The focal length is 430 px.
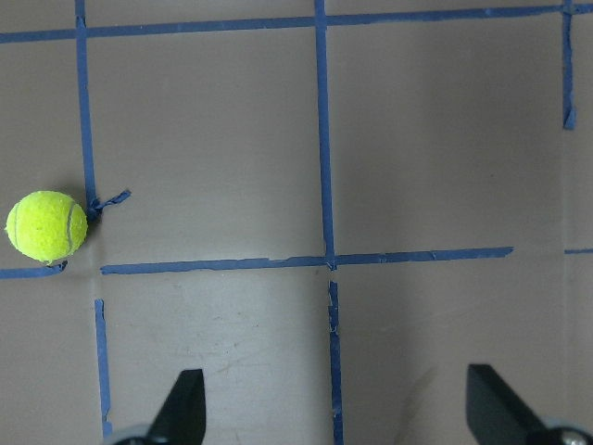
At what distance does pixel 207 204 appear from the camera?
43.5 cm

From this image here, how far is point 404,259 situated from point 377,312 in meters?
0.062

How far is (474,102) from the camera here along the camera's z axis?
1.401ft

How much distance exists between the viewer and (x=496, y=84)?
42.6 cm

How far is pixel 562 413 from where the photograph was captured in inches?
17.41

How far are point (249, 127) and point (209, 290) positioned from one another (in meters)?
0.171

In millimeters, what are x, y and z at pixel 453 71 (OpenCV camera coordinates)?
(152, -149, 426)

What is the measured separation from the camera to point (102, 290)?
440 mm

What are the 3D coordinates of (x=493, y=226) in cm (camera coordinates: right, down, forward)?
(19.5, 0.5, 43.3)

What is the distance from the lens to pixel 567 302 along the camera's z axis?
17.18 inches

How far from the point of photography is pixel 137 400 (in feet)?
1.462

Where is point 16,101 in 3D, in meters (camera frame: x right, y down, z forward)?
(-0.287, -0.121, 0.431)

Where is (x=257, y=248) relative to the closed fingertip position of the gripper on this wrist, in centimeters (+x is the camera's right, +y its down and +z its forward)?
(-5.6, -3.1, 27.6)

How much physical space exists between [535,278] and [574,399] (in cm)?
13.4

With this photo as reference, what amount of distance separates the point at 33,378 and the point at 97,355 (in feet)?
0.239

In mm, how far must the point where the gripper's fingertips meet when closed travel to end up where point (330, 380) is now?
302

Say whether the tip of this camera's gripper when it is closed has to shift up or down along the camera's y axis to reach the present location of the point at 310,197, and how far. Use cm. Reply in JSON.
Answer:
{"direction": "up", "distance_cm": 8.3}

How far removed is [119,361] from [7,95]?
293 mm

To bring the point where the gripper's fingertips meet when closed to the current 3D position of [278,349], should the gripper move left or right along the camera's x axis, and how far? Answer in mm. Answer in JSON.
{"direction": "left", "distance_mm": 35}

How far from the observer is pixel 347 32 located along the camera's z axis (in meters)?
0.425

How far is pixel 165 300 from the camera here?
44.0 cm

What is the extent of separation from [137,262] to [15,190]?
0.144 m
